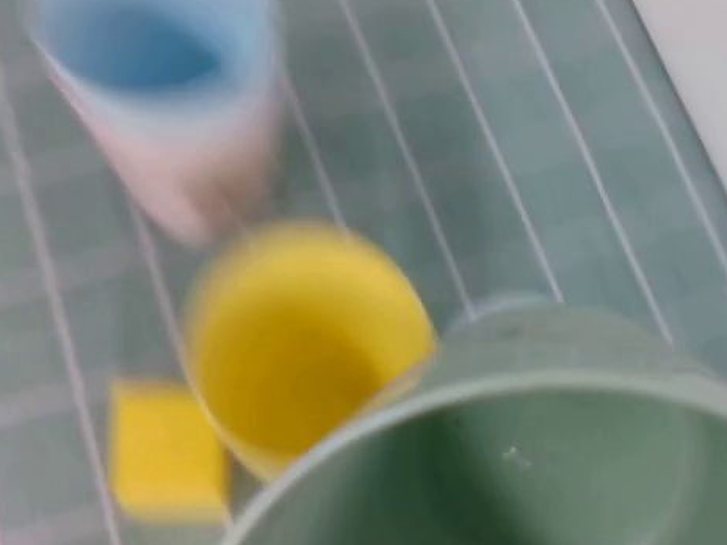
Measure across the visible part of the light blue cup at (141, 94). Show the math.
True span: about 6.5 cm
Edges: (65, 94), (278, 94)
Apparent span = 278 - 65 = 213 px
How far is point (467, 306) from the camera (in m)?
0.41
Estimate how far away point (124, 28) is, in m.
0.32
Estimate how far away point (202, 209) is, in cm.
34.8
